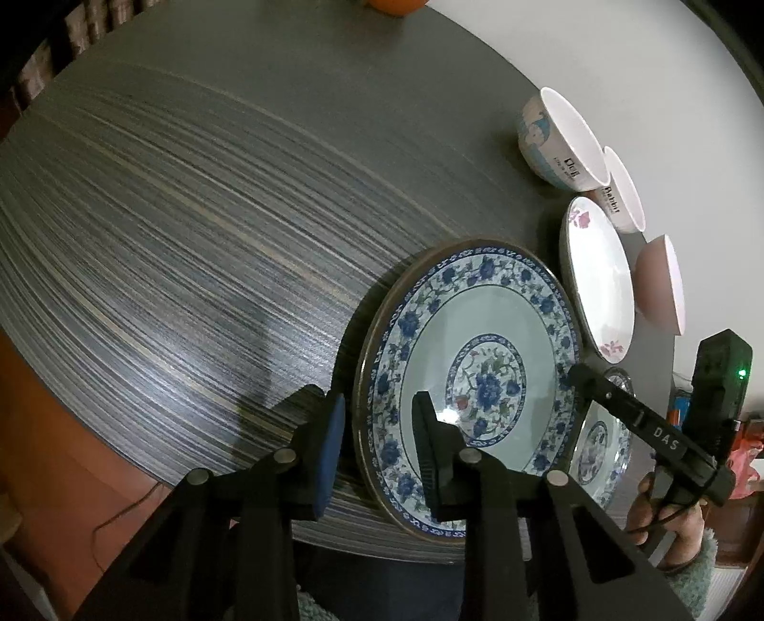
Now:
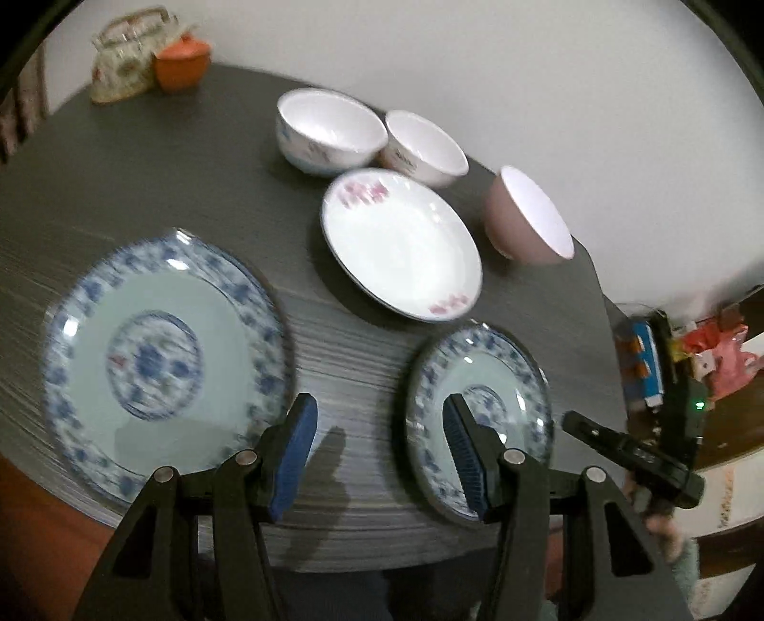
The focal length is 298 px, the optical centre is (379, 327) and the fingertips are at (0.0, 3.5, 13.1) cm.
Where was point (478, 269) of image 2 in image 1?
[633, 325]
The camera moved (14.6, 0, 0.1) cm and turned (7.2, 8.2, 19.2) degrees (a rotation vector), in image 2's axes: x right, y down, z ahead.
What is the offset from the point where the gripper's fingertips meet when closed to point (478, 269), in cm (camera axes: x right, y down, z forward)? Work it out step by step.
Same point in image 1: (633, 325)
Lens distortion: too large to triangulate
Depth ~ 30.1 cm
Right of the camera ~ 10.6 cm
Down from the camera ~ -6.1 cm
Offset = (right, down, depth) - fingertips = (10.6, -6.1, 30.1) - (0.0, 3.5, 13.1) = (10.6, -9.6, 17.0) cm
Between the fingers? no
